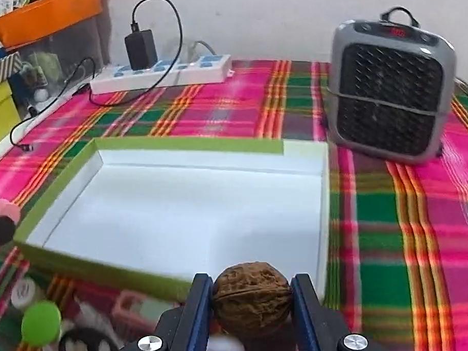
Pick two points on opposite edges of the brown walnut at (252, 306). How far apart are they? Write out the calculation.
Physical span ≈ 2.8 cm
Opposite edges: (248, 262), (256, 338)
Apparent span = √((256 − 248)² + (338 − 262)²) = 76 px
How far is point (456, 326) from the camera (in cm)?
16.4
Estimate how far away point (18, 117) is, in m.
0.47
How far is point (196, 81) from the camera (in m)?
0.47
